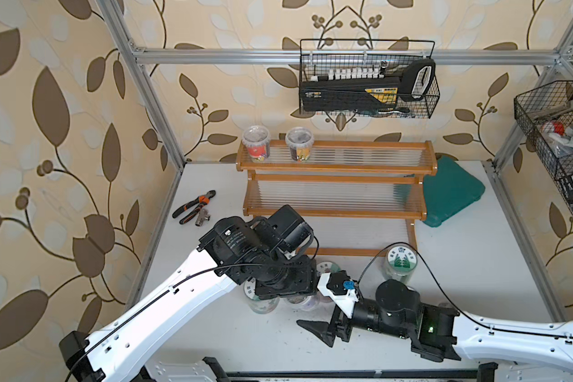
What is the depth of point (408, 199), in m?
1.088
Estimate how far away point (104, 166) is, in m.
0.837
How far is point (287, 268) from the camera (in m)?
0.561
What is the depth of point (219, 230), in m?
0.456
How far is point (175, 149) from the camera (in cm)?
120.0
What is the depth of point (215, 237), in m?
0.450
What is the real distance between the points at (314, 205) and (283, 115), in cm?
35.8
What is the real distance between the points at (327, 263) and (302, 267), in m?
0.296
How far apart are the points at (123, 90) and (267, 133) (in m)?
0.463
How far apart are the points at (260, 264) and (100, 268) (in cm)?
61.7
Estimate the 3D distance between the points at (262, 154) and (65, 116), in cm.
42.9
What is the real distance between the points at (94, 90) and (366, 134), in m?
0.793
